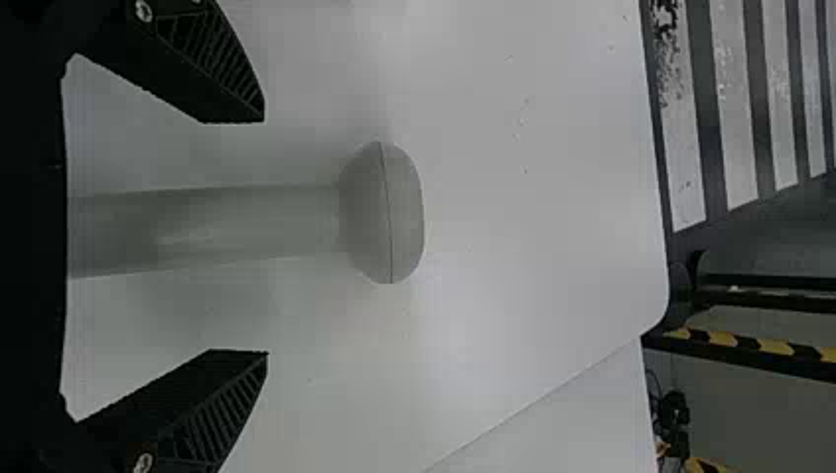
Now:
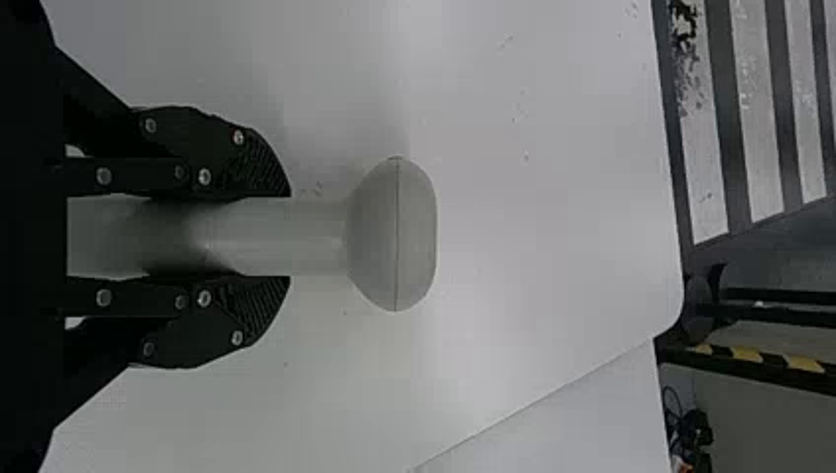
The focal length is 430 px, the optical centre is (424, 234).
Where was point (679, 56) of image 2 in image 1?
[660, 47]
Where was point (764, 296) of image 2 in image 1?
[738, 281]
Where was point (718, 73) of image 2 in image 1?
[698, 64]
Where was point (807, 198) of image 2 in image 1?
[780, 185]
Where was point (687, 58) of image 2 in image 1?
[668, 49]
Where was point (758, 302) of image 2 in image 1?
[733, 287]
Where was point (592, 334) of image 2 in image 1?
[584, 334]
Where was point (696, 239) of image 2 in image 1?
[676, 227]
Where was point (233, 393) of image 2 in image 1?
[258, 409]
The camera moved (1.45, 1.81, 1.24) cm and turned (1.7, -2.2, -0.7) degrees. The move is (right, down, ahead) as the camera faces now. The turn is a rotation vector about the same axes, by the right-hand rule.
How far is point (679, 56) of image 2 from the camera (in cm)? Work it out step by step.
Match in image 1: (660, 47)
Lens distortion: small
Corrected for the turn = (660, 47) rotated by (-1.7, 2.2, 0.7) degrees = (681, 61)
Shift in y = 61 - 56 = 5 px, too small to triangulate
Estimated depth: about 205.6 cm
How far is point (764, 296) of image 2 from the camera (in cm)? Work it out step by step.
Match in image 1: (738, 281)
Lens distortion: small
Corrected for the turn = (738, 281) rotated by (-1.7, 2.2, 0.7) degrees = (765, 300)
Shift in y = 300 - 296 = 4 px, too small to triangulate
Estimated depth: about 210.2 cm
